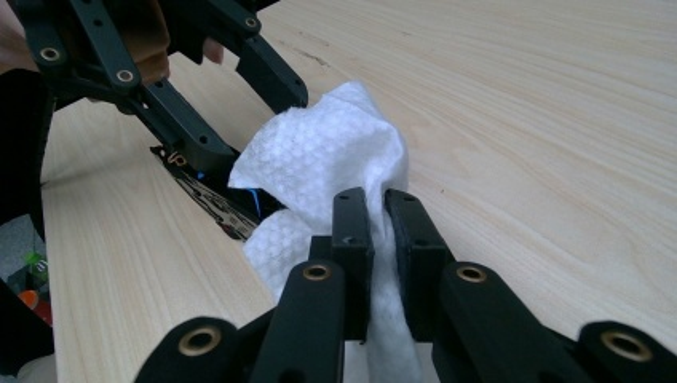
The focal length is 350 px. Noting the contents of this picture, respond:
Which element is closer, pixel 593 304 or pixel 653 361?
pixel 653 361

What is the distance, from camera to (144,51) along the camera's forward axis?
0.17 metres

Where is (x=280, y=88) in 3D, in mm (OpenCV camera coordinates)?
(-27, -48, 163)

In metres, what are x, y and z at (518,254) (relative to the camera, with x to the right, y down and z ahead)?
(0.086, 0.030, 0.166)

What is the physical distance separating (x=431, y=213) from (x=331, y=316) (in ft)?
0.48

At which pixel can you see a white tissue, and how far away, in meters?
(320, 171), 0.098 meters

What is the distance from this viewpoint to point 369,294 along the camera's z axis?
0.08 m

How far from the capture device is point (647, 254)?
15.3cm

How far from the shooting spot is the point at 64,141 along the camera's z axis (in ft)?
1.11

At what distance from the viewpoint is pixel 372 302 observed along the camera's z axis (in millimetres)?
81

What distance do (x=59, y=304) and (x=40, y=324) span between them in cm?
24.9

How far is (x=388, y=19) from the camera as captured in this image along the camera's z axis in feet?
1.19

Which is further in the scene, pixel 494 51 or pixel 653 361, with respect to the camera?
pixel 494 51

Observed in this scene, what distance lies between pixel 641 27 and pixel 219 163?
0.32 m

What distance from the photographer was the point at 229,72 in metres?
0.36

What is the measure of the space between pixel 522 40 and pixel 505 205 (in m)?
0.17

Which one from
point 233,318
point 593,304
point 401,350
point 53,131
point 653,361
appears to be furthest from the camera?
point 53,131

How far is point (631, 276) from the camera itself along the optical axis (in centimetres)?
14.8
